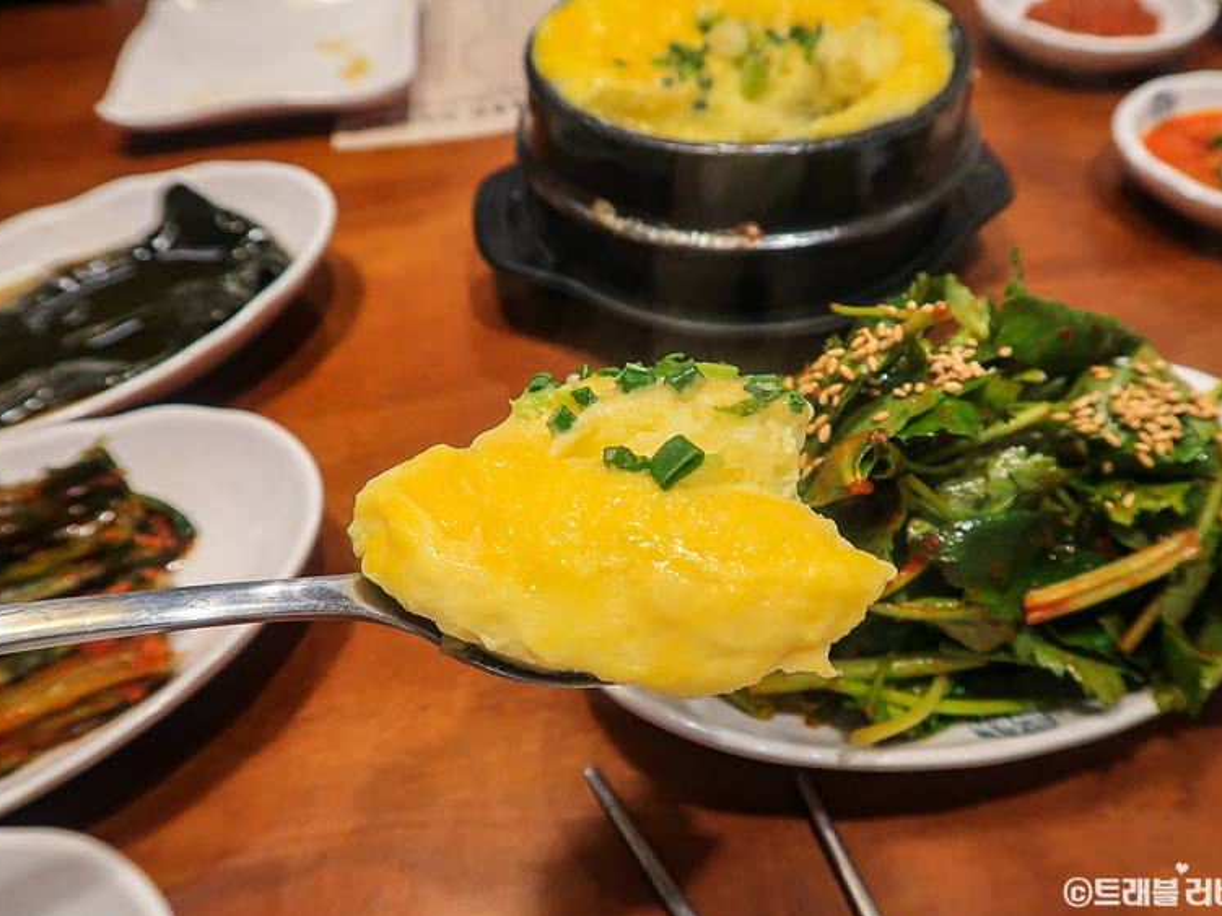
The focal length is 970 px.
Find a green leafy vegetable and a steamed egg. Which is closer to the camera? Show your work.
Green leafy vegetable: pixel (1043, 518), depth: about 23.5 cm
Steamed egg: pixel (624, 534), depth: about 16.9 cm
Compare the depths: 16.9 < 23.5
Closer: steamed egg
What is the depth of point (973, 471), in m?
0.235
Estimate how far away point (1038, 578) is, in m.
0.237
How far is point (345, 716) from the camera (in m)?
0.259
